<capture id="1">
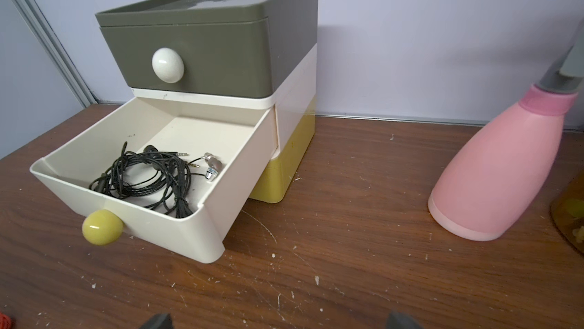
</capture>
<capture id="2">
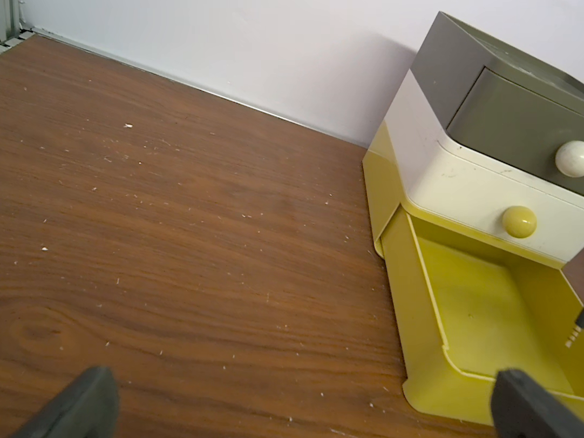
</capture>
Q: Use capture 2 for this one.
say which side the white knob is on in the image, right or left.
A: Right.
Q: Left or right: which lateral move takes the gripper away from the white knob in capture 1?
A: Right.
